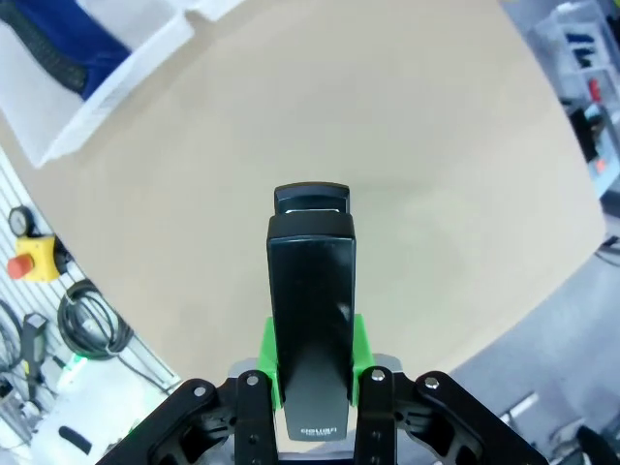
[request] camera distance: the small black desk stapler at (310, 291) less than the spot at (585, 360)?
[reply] Yes
